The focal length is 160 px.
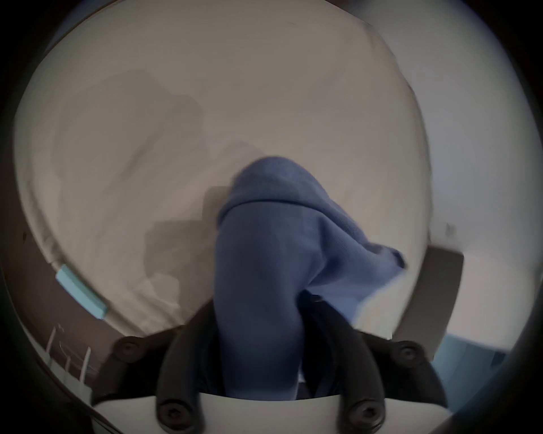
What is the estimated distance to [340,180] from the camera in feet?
0.62

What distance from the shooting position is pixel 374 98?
0.23 meters

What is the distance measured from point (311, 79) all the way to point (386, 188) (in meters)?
0.24

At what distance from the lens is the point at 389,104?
0.28m

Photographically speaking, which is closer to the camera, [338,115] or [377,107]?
[338,115]

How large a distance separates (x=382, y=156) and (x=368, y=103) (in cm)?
10.8

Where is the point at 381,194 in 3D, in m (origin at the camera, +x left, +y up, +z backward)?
(-0.206, 0.045, -0.257)

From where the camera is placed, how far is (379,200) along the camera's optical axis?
256 millimetres

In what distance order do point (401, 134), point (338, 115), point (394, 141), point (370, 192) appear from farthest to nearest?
point (401, 134) > point (394, 141) > point (370, 192) > point (338, 115)

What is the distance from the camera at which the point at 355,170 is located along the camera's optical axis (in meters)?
0.20

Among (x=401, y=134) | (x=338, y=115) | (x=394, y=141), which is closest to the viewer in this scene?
(x=338, y=115)

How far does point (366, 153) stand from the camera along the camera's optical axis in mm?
221

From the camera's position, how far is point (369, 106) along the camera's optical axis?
22.2 centimetres

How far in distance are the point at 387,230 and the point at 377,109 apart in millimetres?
262

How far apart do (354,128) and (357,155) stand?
43mm

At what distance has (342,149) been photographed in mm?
187

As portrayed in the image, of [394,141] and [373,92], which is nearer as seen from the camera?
[373,92]

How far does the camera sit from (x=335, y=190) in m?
0.19

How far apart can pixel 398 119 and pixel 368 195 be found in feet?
1.18

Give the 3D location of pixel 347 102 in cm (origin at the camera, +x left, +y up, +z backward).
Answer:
(-11.5, 17.6, -18.6)

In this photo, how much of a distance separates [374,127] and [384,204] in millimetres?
152

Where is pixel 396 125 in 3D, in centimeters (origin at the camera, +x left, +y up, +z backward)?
(-35.2, 26.2, -31.2)
